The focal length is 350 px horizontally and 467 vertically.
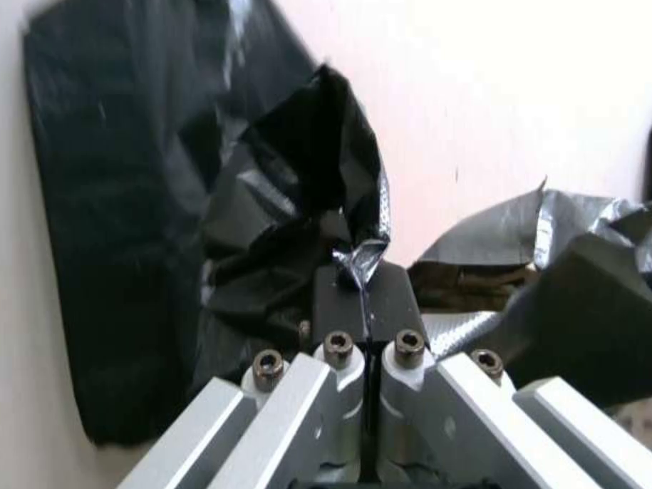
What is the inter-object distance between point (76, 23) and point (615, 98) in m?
1.029

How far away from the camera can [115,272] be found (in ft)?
0.946

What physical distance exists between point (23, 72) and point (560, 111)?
2.733 ft

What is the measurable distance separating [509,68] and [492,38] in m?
0.059

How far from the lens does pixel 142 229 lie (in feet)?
0.983

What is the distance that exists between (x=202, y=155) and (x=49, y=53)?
5.01 inches

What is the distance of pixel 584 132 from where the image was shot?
2.465 ft

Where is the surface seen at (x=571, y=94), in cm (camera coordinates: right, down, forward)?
(50.1, -23.0, 71.1)

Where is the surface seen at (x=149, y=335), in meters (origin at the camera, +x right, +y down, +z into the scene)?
(-0.154, 0.060, 0.300)

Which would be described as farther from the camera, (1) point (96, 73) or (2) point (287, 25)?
(2) point (287, 25)

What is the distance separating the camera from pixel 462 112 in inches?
21.89

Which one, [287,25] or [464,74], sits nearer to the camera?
[287,25]

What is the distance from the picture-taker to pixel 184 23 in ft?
1.020

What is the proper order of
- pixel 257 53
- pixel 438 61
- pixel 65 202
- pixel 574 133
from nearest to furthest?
pixel 65 202
pixel 257 53
pixel 438 61
pixel 574 133

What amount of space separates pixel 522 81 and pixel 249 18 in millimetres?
517

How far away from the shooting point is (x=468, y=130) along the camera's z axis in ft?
1.858

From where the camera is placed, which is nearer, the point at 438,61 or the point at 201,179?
the point at 201,179

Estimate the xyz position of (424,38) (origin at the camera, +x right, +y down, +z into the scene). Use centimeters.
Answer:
(14.1, -22.3, 50.2)

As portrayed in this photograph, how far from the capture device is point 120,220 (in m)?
0.291

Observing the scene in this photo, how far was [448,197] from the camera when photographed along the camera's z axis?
0.556 meters

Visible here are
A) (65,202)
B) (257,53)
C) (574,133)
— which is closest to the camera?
(65,202)

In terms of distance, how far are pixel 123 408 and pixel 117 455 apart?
0.275 ft

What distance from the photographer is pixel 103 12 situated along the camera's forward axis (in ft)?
0.920
